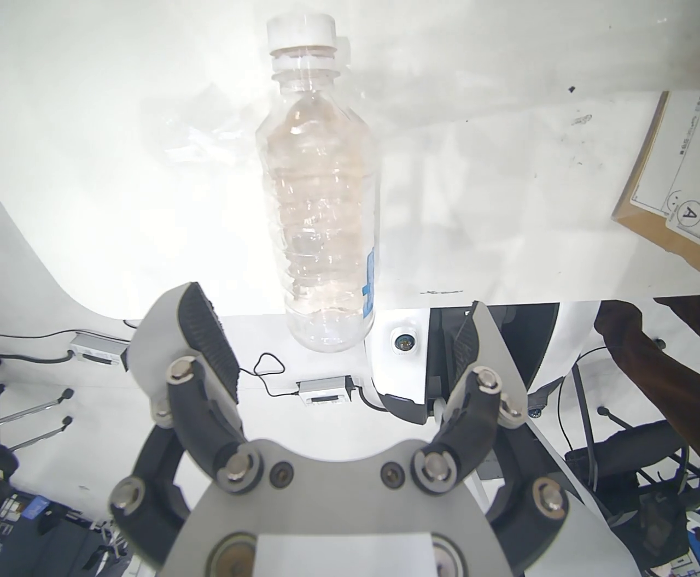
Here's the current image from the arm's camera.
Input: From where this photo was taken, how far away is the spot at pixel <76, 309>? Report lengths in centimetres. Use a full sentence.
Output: The spot at pixel <76, 309> is at a depth of 108.2 cm.
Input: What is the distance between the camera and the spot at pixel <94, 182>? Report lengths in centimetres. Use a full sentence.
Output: The camera is separated from the spot at pixel <94, 182> by 18.0 cm.
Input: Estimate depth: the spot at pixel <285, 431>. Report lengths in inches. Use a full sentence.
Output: The estimated depth of the spot at pixel <285, 431> from the camera is 59.0 in.
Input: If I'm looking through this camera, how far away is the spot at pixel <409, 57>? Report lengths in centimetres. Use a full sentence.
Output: The camera sees the spot at pixel <409, 57> at a depth of 13.9 cm.
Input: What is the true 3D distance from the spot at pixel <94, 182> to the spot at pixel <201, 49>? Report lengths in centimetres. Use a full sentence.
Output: The real-world distance between the spot at pixel <94, 182> and the spot at pixel <201, 49> is approximately 12.3 cm.
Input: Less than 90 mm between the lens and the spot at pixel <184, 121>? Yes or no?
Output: No.
